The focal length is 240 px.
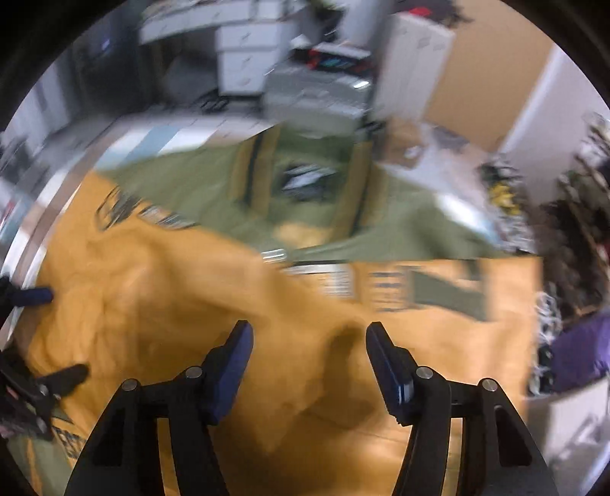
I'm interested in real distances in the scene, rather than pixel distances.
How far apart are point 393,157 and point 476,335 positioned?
3.246 ft

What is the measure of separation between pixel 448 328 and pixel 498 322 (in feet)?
0.17

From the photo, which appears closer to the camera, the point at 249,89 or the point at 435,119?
the point at 249,89

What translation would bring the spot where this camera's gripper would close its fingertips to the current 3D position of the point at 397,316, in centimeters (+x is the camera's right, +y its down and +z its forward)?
(5.2, -0.4, 0.7)

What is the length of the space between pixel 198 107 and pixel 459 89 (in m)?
1.72

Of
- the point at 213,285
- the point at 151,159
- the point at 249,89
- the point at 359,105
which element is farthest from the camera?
the point at 249,89

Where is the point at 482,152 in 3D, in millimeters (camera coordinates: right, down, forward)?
(1305, -849, 1310)

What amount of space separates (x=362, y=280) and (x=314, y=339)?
0.05m

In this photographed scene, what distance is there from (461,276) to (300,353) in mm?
130

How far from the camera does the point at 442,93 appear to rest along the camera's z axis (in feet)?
3.69

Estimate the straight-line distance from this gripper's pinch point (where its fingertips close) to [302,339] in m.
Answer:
0.009

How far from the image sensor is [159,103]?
3.668 ft

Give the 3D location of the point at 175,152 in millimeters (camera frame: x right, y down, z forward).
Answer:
(-171, -140, 238)

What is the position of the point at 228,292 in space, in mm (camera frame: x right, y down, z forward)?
(-49, 17, 132)

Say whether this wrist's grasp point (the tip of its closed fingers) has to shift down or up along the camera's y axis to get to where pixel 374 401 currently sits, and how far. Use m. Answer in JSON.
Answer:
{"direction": "down", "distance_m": 0.039}

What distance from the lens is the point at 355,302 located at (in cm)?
14.1

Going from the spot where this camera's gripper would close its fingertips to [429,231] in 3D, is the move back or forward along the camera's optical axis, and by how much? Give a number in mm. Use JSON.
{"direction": "forward", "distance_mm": 61}

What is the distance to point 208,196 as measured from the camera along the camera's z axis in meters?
0.20

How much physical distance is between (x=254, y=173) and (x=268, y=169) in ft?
0.04

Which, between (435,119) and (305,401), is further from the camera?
(435,119)

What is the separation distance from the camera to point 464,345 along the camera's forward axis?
12.7 cm

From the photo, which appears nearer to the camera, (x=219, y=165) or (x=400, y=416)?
(x=400, y=416)

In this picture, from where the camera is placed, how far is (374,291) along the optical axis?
147mm

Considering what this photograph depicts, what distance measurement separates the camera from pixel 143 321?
115 mm

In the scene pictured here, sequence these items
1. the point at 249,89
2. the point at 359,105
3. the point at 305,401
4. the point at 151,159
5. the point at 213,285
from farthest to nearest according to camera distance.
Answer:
the point at 249,89 > the point at 359,105 > the point at 151,159 > the point at 213,285 > the point at 305,401

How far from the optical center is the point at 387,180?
216 mm

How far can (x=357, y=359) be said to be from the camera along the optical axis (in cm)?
12.1
